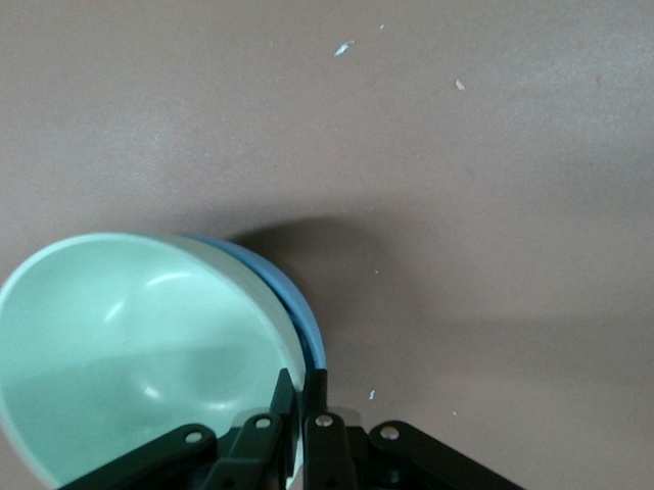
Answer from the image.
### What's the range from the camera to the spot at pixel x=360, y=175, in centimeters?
19.8 centimeters

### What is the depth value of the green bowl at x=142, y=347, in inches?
7.7 inches

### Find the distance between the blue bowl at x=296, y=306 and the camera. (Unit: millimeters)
172 millimeters

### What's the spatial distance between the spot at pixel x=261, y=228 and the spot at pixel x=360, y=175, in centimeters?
6.1 centimeters

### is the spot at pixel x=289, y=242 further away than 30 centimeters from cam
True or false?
false

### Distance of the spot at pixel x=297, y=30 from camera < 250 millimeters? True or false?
true

